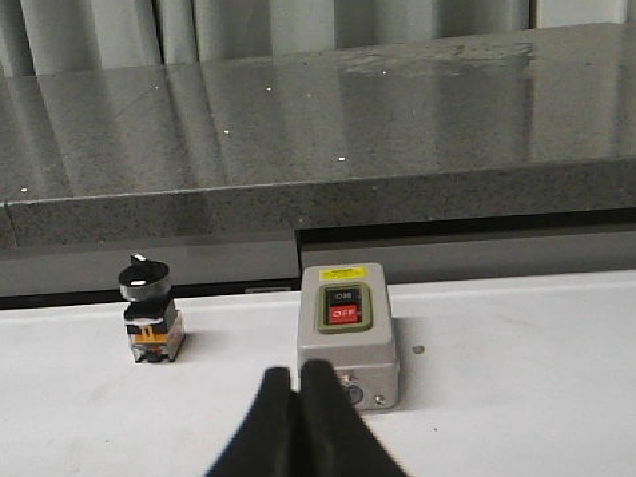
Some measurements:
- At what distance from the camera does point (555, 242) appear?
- The depth is 0.516 meters.
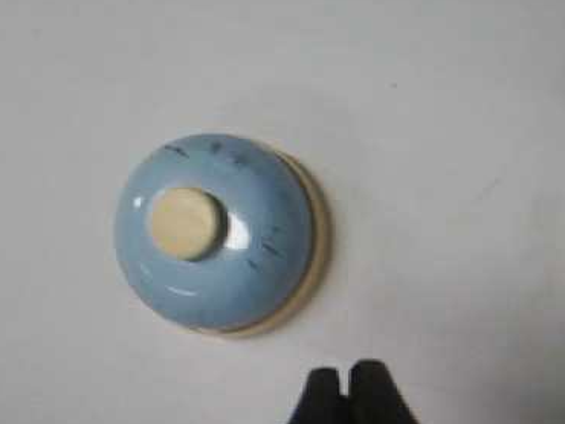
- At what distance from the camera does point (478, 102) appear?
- The depth is 0.237 meters.
